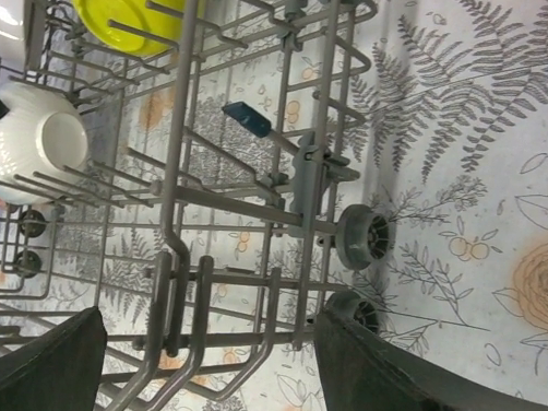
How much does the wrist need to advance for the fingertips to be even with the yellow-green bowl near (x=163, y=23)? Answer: 28.7 cm
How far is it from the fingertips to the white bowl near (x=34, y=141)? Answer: 32.8 cm
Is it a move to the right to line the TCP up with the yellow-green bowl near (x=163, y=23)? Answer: no
